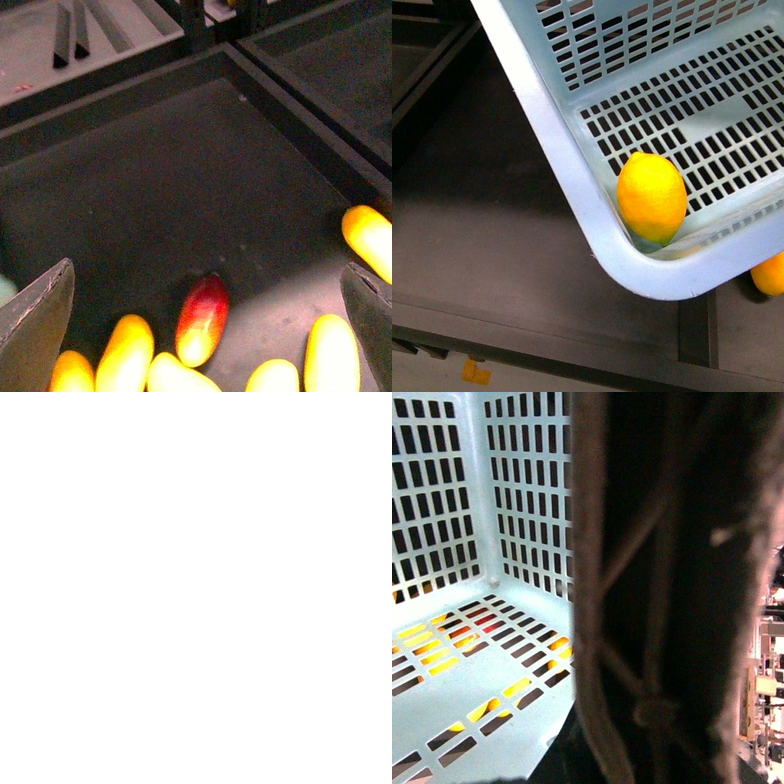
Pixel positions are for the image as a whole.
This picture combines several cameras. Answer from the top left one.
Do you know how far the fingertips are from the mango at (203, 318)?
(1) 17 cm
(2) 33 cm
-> (2) 33 cm
